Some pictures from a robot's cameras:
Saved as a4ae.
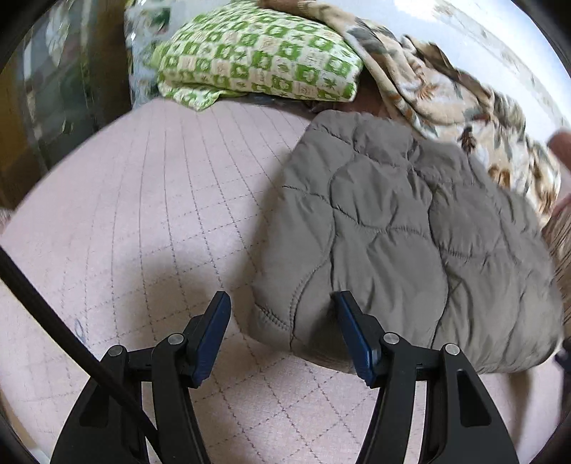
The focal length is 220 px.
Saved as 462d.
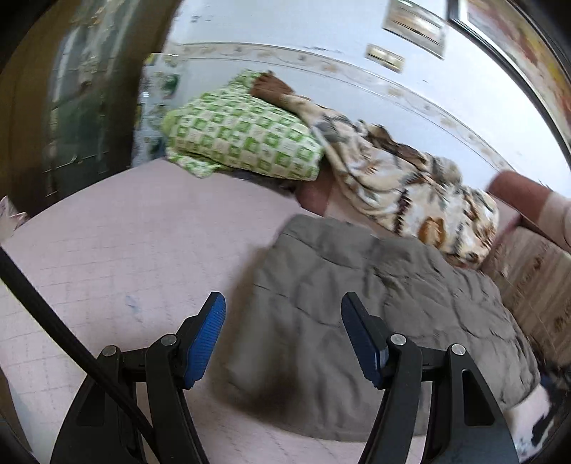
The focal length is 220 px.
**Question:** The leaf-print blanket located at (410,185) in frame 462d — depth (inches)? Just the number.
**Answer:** 24.9

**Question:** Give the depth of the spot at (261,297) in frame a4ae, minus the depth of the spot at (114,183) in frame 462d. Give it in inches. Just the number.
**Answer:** -12.5

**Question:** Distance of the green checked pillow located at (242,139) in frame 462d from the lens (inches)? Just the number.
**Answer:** 21.8

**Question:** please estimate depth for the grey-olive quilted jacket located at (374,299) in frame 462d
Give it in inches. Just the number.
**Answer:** 8.1

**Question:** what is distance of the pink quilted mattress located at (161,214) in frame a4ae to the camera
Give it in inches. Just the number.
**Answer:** 8.6

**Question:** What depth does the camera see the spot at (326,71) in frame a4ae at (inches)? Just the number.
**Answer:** 12.2

